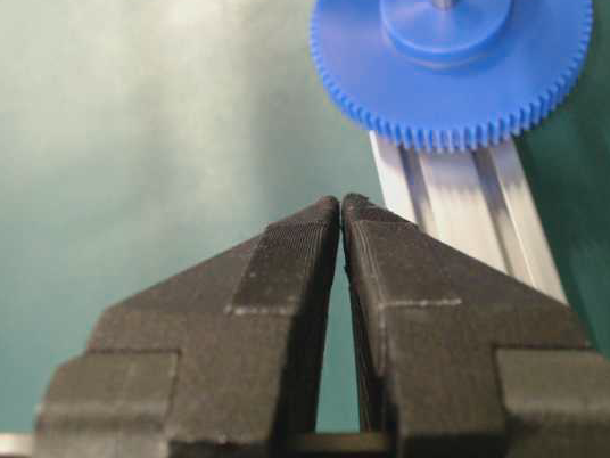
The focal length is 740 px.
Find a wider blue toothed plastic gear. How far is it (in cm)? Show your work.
Location: (429, 98)
Edge pixels: (311, 33), (590, 33)
Size in the image = 590 − 311 = 279 px
Actual size ≈ 12.0 cm
Depth = focal length × actual size / size in the image = 740 × 12.0 / 279 = 31.8 cm
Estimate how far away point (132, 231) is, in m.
0.36
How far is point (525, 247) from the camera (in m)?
0.30
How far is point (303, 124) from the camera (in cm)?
37.1
